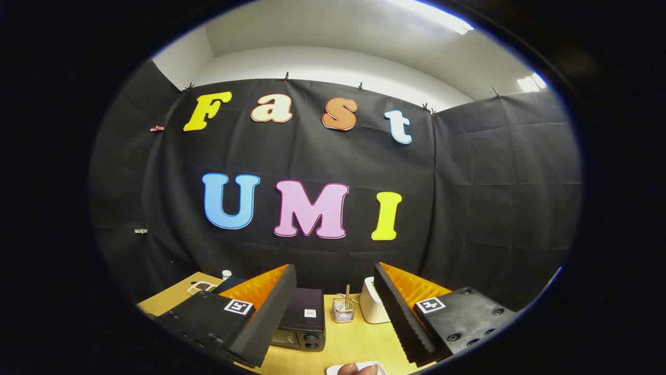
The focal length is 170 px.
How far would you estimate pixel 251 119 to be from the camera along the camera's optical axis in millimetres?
802

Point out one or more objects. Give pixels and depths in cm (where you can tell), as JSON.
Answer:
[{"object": "white appliance", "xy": [372, 307], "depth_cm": 46.4}, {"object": "dark toaster oven", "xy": [304, 325]}, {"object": "white plate", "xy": [333, 370]}, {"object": "small bottle", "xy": [226, 273], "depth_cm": 54.3}, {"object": "food", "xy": [358, 369]}, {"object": "small tray", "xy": [201, 287]}]

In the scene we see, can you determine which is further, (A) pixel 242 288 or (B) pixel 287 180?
(B) pixel 287 180

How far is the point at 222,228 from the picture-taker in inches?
29.04

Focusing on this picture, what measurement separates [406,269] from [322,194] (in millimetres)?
755

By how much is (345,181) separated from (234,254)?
29.83 inches

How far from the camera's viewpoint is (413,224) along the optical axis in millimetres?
963

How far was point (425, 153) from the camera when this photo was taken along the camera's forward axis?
1.032m

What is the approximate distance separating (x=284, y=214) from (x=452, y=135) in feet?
4.027

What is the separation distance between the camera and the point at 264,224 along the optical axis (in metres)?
0.789

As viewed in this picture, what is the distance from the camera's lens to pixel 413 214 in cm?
96.8

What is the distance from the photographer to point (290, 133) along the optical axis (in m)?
0.846

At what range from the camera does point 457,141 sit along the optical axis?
899mm

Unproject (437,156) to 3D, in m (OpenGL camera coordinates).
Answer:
(0.711, 0.309, -1.039)

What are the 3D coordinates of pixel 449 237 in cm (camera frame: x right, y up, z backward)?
(69.0, -30.3, -85.8)

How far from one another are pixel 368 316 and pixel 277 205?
708 mm

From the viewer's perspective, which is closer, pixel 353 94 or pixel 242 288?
pixel 242 288
